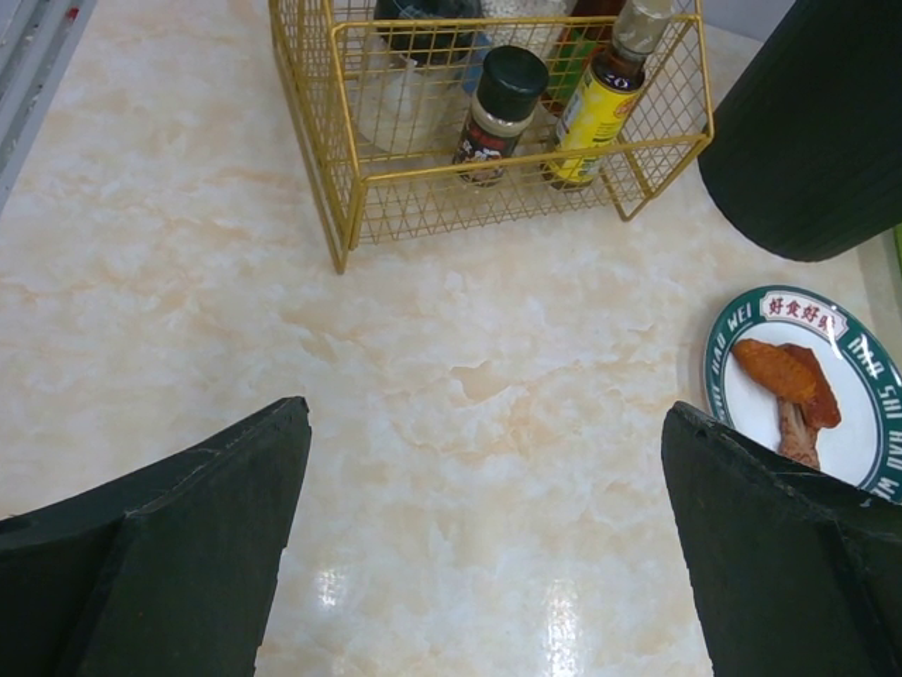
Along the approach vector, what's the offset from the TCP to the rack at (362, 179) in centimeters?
20.2cm.
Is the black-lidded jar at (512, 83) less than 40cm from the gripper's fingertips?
Yes.
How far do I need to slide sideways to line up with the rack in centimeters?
Left: 6.5cm.
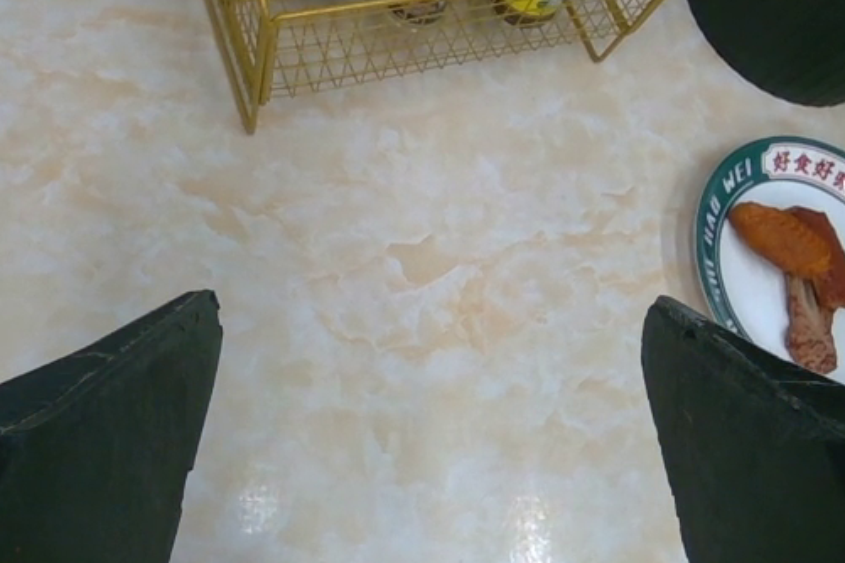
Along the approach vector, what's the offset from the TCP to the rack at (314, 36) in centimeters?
31.1cm.
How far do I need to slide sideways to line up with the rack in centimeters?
Left: 7.1cm.
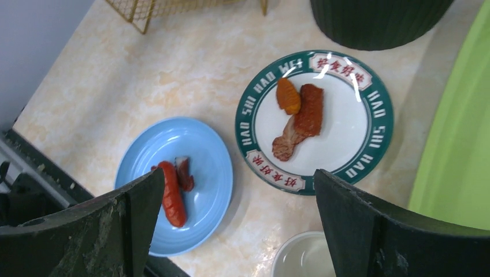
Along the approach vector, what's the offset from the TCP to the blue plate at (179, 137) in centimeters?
17.9cm.
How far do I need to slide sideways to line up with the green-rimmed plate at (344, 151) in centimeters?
Right: 12.9cm.
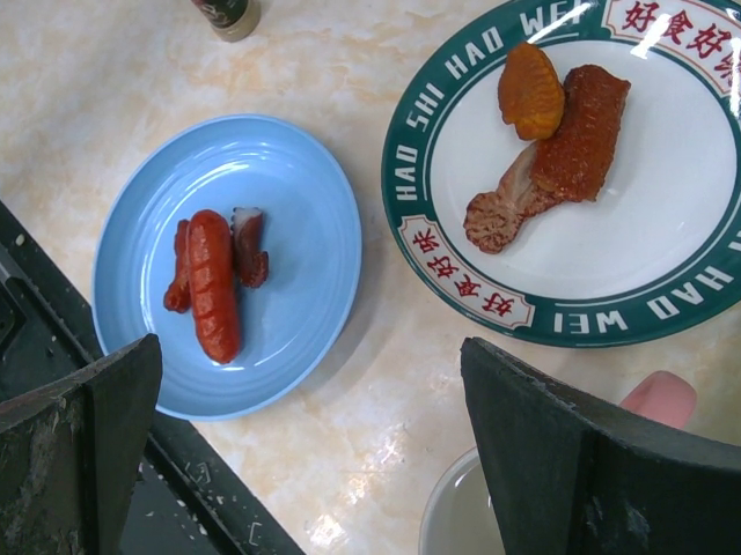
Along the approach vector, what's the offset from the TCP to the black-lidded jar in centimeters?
30.6cm.
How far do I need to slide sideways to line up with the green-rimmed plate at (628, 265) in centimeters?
Right: 15.6cm.
